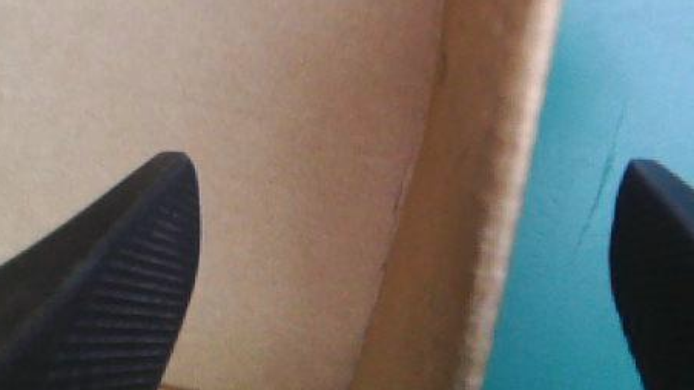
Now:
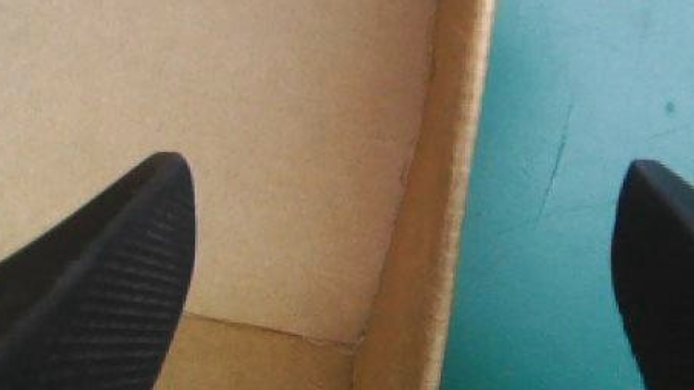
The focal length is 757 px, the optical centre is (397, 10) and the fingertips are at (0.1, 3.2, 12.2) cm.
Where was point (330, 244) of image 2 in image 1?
[301, 291]
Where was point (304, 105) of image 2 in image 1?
[269, 106]
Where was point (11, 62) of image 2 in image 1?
out of view
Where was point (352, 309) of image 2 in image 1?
[328, 375]
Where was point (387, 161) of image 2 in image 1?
[377, 185]
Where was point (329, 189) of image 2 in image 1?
[300, 220]
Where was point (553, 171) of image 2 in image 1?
[594, 202]
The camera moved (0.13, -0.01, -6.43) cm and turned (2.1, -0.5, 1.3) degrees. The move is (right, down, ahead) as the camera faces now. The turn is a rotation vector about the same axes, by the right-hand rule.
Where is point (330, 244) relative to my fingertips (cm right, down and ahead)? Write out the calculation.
Same point in image 1: (301, 291)
Lens distortion: small
With the camera's turn undone = (301, 291) rotated by (-2.1, 0.5, -1.3) degrees = (313, 325)
Shift in y = 325 - 244 = 81 px
Pixels from centre = 325 - 10 = 315 px
Depth = (focal length * move down - pixels from centre * move ahead) / shift = (757 * (-0.01) - 315 * (-6.43)) / 81 = (-7.57 - (-2025.45)) / 81 = 2017.88 / 81 = 24.9 cm
Right of the camera = (x - centre x) * depth / focal length = (330 - 397) * 24.9 / 757 = -2.2 cm
Down from the camera = (y - centre y) * depth / focal length = (244 - 10) * 24.9 / 757 = 7.7 cm
Offset = (right, down, depth) - fingertips = (-2.2, 7.7, 24.9) - (0.1, 3.2, 12.2) = (-2.3, 4.5, 12.7) cm
Between the fingers? no
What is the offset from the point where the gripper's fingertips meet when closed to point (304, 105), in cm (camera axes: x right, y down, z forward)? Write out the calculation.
Same point in image 1: (269, 106)
Lens distortion: small
With the camera's turn undone = (269, 106) rotated by (-2.1, 0.5, -1.3) degrees = (278, 137)
Shift in y = 137 - 105 = 32 px
Pixels from centre = 137 - 10 = 127 px
Depth = (focal length * move down - pixels from centre * move ahead) / shift = (757 * (-0.01) - 127 * (-6.43)) / 32 = (-7.57 - (-816.61)) / 32 = 809.04 / 32 = 25.3 cm
Right of the camera = (x - centre x) * depth / focal length = (304 - 397) * 25.3 / 757 = -3.1 cm
Down from the camera = (y - centre y) * depth / focal length = (105 - 10) * 25.3 / 757 = 3.2 cm
Offset = (right, down, depth) - fingertips = (-3.1, 3.2, 25.3) - (0.1, 3.2, 12.2) = (-3.2, 0.0, 13.1) cm
Between the fingers? no
